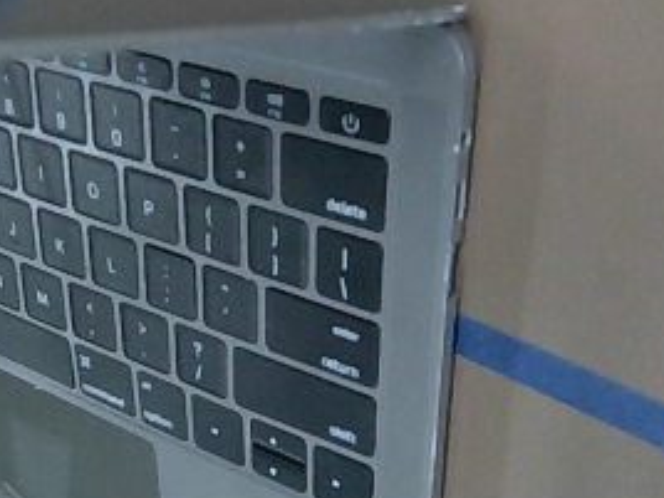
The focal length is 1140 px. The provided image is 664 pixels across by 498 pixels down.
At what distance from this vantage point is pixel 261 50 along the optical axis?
240 millimetres

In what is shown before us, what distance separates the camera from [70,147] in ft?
0.94

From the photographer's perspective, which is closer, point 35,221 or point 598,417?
point 598,417

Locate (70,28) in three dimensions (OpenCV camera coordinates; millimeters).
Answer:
(-31, -26, 139)

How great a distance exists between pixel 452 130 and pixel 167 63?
2.82 inches

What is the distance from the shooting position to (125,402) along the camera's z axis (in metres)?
0.31

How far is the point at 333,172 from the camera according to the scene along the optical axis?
0.783 ft

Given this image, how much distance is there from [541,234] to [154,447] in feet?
0.44

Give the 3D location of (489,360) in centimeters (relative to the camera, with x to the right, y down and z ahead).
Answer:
(3.3, 2.4, 24.1)

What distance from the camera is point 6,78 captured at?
291mm

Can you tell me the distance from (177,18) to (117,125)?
4.71 inches

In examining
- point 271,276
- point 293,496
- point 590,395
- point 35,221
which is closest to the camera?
point 590,395

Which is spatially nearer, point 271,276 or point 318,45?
point 318,45

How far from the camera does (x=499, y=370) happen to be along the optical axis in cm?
24.0

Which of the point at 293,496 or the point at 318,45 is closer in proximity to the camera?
the point at 318,45

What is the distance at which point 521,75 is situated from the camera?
215mm

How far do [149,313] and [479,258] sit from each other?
93mm

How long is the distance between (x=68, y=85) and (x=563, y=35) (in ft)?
0.41

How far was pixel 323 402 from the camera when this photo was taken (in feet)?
0.86

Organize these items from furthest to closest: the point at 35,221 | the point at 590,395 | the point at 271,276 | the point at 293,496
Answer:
the point at 35,221
the point at 293,496
the point at 271,276
the point at 590,395

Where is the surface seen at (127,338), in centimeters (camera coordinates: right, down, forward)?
(-5.3, 2.3, 29.5)

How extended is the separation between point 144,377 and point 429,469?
0.282 feet

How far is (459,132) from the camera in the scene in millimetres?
218
